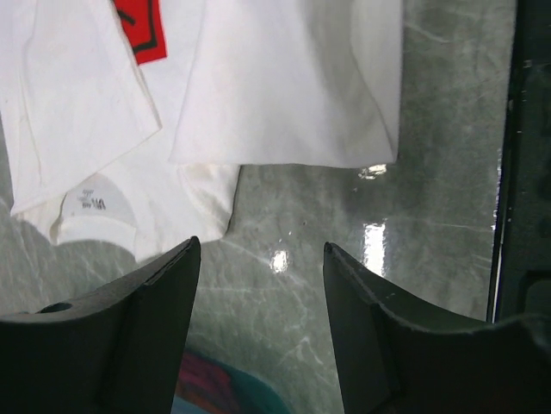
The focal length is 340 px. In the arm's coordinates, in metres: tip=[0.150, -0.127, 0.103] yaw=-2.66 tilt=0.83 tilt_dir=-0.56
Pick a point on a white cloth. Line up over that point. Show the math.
White cloth: at (295, 81)
Going straight down, the gripper lands at: (335, 211)
Offset right in the image ≈ -0.024 m
Offset up in the image ≈ 0.085 m
Image right, in the arm's axes = (cos(yaw), sin(yaw)) = (cos(-2.66), sin(-2.66)) = (-0.886, -0.463)
Image up, in the arm's axes = (-sin(yaw), cos(yaw)) = (0.463, -0.886)
Move = offset right × image right + offset up × image up = -0.024 × (-0.886, -0.463) + 0.085 × (0.463, -0.886) = (0.061, -0.064) m
Target = tip + move = (0.150, -0.127) + (0.061, -0.064) = (0.211, -0.191) m
Length of the move = √(0.061² + (-0.064)²) = 0.088 m
Already lined up (within 0.02 m)? 0.088 ≥ 0.02, so no
